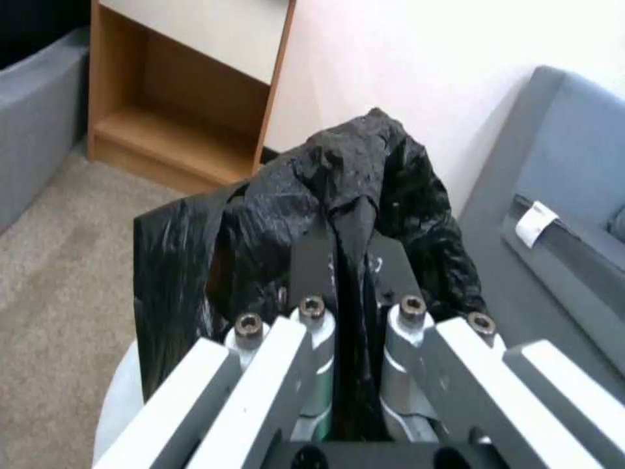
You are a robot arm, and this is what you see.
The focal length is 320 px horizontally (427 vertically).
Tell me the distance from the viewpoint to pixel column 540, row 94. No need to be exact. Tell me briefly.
About 1.06 m from the camera.
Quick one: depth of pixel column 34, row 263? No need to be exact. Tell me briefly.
0.54 m from the camera.
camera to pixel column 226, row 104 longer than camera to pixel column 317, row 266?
yes
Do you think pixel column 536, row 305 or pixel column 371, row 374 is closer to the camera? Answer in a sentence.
That's pixel column 371, row 374.
